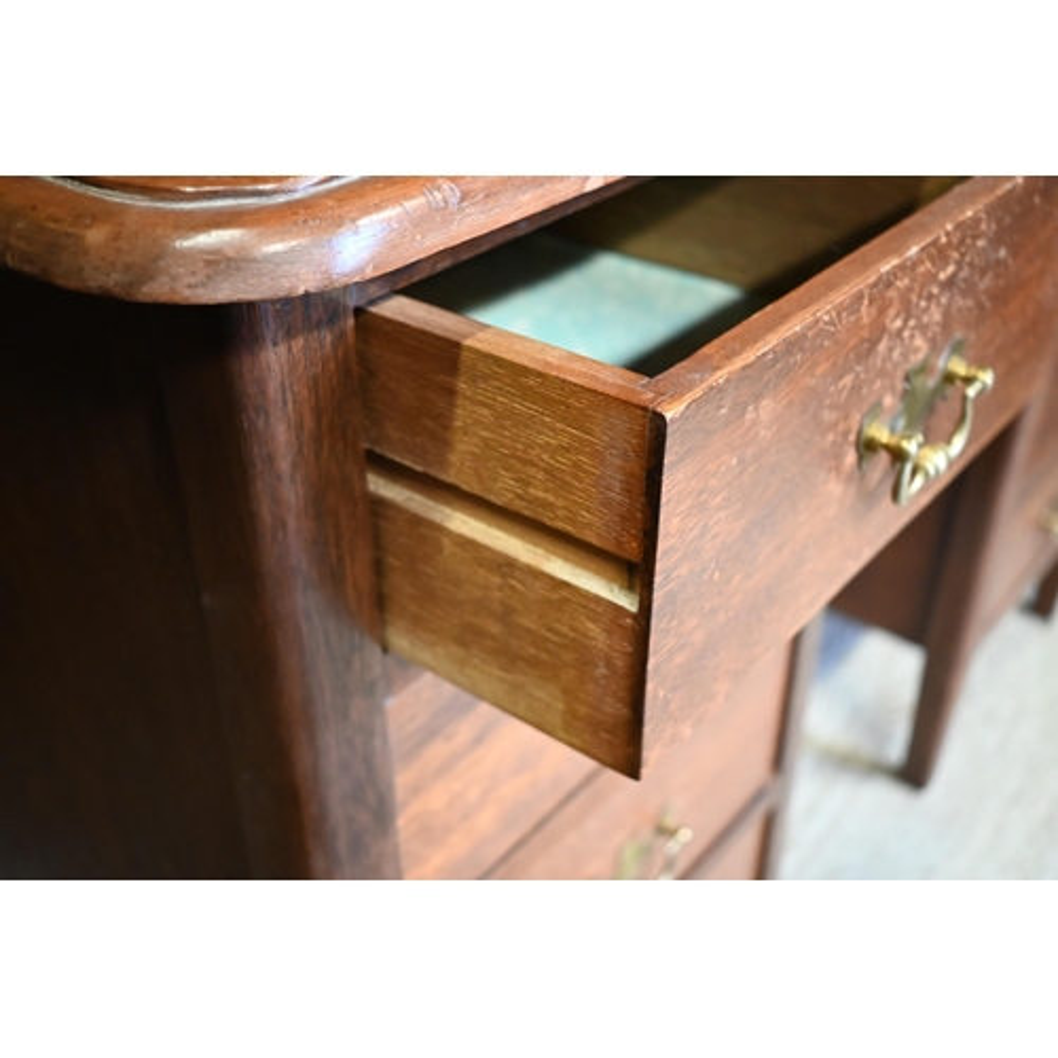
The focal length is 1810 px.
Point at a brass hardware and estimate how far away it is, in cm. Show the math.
Location: (913, 424)
Edge pixels: (894, 500), (961, 339)
Size in pixels = sqrt((961 - 894)**2 + (500 - 339)**2) = 174 px
Real size ~ 6.6 cm
Distance = focal length * real size / size in pixels = 1810 * 6.6 / 174 = 68.7 cm
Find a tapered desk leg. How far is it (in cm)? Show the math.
Location: (959, 599)
Edge pixels: (917, 786), (1023, 417)
Size in pixels = sqrt((1023 - 917)**2 + (786 - 417)**2) = 384 px
Real size ~ 24.1 cm
Distance = focal length * real size / size in pixels = 1810 * 24.1 / 384 = 113.6 cm
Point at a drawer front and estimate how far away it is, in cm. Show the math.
Location: (665, 796)
Edge pixels: (494, 877), (786, 695)
Size in pixels = sqrt((786 - 494)**2 + (877 - 695)**2) = 344 px
Real size ~ 16.9 cm
Distance = focal length * real size / size in pixels = 1810 * 16.9 / 344 = 88.9 cm
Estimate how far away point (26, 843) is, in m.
0.81
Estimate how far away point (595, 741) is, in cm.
62.0
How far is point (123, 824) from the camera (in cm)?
75.0
